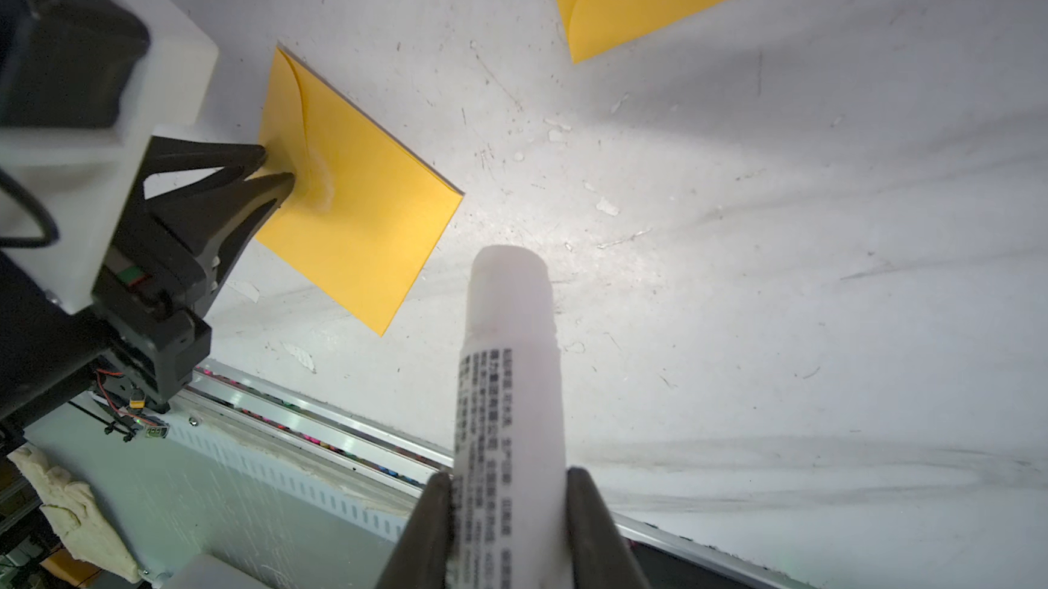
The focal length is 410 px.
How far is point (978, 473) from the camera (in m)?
0.17
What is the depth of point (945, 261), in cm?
14.6
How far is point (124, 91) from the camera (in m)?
0.10
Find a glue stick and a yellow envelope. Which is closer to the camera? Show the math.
Glue stick: pixel (510, 560), depth ≈ 6.7 cm
Yellow envelope: pixel (357, 226), depth ≈ 22.2 cm
Compare the depths: 6.7 < 22.2
Closer to the camera: glue stick
